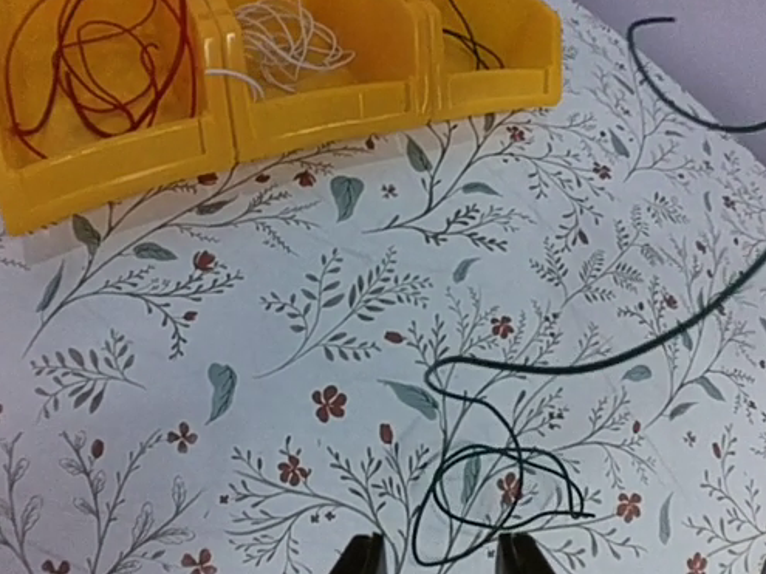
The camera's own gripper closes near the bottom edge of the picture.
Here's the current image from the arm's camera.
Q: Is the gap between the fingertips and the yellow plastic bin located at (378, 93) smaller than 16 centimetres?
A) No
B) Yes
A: A
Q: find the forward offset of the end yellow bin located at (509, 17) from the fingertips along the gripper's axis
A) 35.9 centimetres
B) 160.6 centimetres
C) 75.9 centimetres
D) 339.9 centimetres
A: A
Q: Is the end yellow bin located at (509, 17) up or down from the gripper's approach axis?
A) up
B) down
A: A
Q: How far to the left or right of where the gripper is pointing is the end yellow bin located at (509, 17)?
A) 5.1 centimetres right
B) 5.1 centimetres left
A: A
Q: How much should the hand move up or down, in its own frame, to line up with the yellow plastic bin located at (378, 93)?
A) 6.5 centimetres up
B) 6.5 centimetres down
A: A
